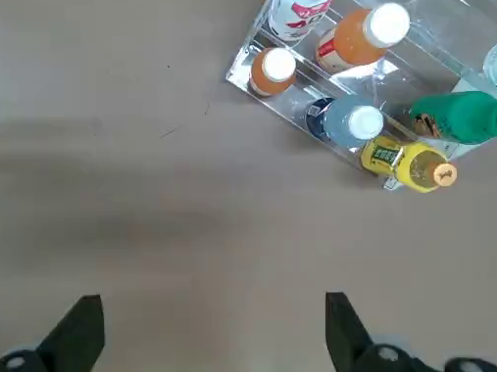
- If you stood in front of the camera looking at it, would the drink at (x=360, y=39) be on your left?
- yes
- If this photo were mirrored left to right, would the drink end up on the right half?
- no
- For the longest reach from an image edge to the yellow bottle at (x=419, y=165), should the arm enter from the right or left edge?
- left
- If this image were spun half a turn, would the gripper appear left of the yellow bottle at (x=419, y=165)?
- no
